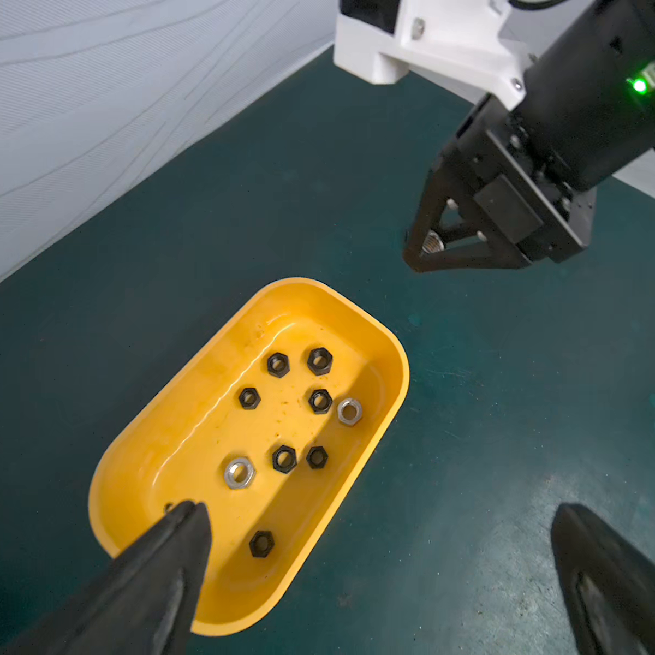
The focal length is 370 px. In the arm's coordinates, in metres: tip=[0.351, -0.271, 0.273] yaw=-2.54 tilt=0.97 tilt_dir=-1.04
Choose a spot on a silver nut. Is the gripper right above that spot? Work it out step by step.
Silver nut: at (349, 410)
Where the gripper would land: (350, 528)
Gap right in the image ~ -0.006 m
Gap up in the image ~ 0.096 m
Image right, in the arm's axes = (cos(yaw), sin(yaw)) = (cos(-2.54), sin(-2.54)) = (-0.824, -0.566)
Image up, in the arm's axes = (-sin(yaw), cos(yaw)) = (0.566, -0.824)
Move = gap right * image right + gap up * image up = -0.006 * (-0.824, -0.566) + 0.096 * (0.566, -0.824) = (0.059, -0.076) m
Target = tip + move = (0.351, -0.271) + (0.059, -0.076) = (0.410, -0.347) m
Distance to move = sqrt(0.059**2 + (-0.076)**2) = 0.096 m
Lined up (within 0.02 m)? 0.096 >= 0.02, so no
